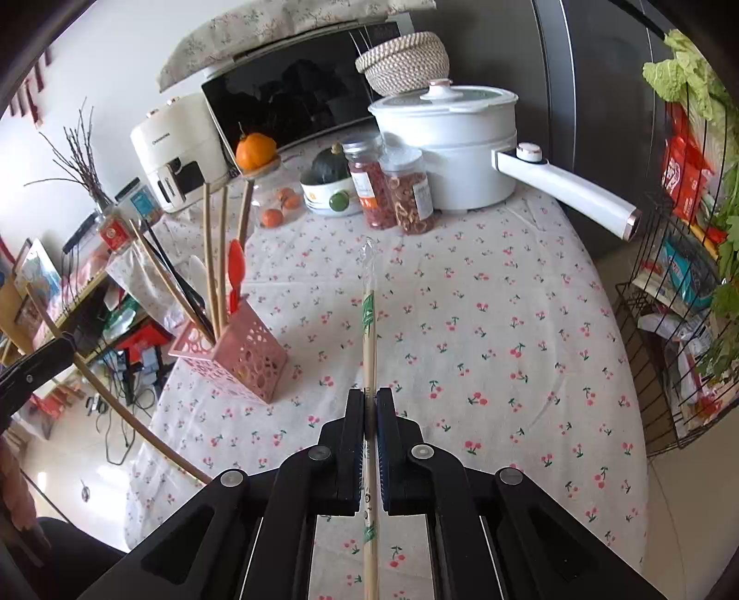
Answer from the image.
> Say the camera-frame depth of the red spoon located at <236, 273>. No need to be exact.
20 cm
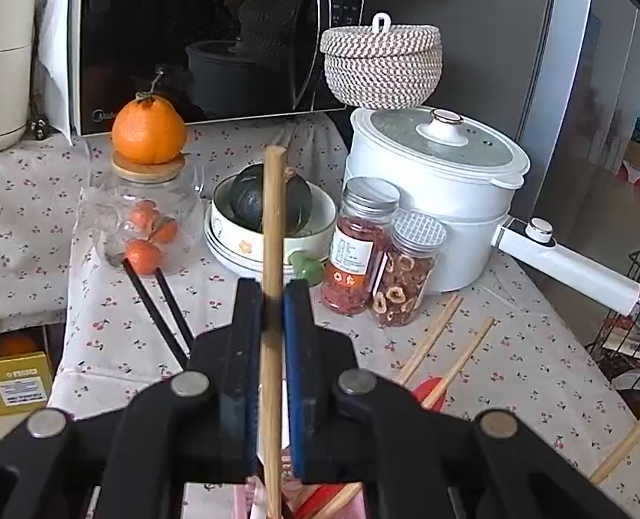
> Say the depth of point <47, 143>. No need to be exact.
53 cm
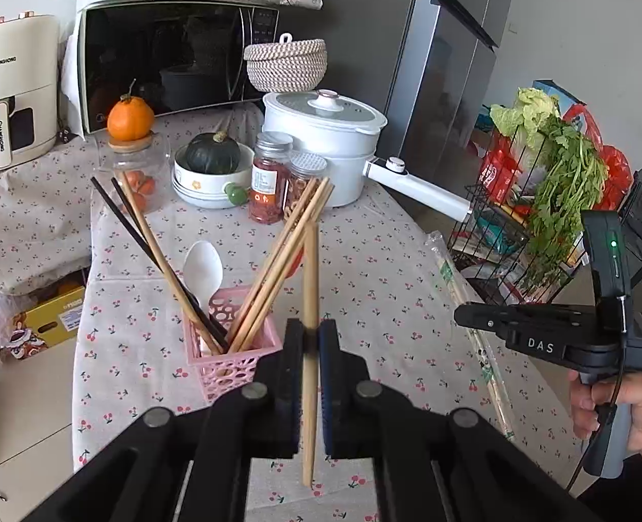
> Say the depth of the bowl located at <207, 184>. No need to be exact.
47 cm
